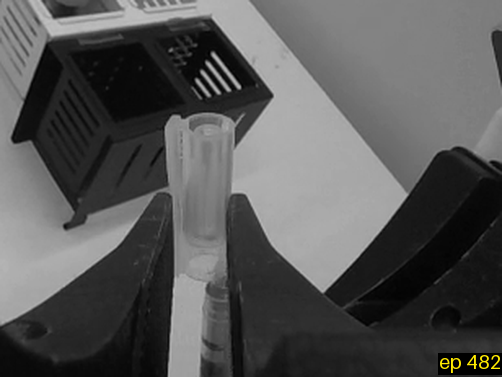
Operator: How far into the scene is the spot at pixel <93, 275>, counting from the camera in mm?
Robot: 99
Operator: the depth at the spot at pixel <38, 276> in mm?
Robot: 526
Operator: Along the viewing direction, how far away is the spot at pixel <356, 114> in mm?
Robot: 922
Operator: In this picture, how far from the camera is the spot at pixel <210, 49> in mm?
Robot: 626
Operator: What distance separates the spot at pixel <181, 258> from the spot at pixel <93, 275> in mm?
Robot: 51
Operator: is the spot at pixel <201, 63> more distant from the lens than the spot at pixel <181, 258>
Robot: yes
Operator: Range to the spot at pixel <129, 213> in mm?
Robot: 606
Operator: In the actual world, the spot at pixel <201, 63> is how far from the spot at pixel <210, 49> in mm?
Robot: 19
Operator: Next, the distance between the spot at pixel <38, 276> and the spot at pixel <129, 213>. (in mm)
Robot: 112
